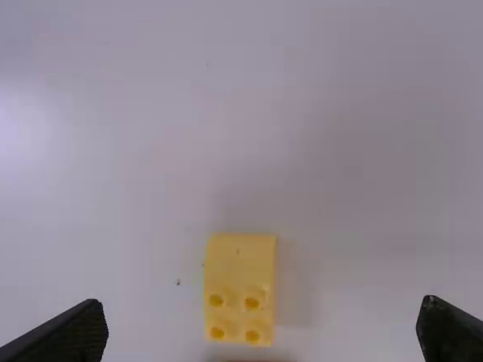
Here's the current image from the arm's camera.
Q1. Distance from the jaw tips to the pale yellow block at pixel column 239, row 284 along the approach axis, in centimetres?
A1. 3.6

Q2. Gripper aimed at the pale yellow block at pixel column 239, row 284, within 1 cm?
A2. No

